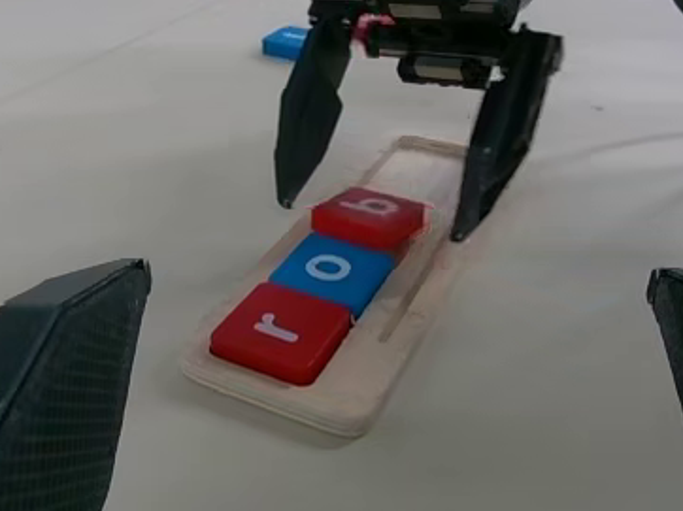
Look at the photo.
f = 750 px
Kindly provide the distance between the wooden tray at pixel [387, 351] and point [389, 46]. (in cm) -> 11.3 cm
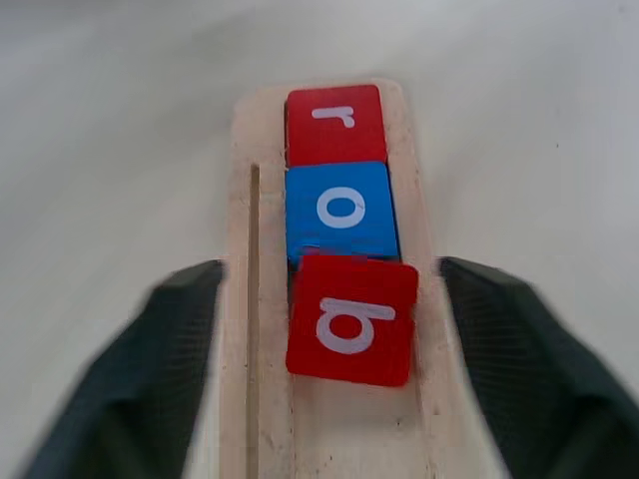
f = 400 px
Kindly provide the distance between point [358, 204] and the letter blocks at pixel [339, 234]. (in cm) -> 1.2 cm
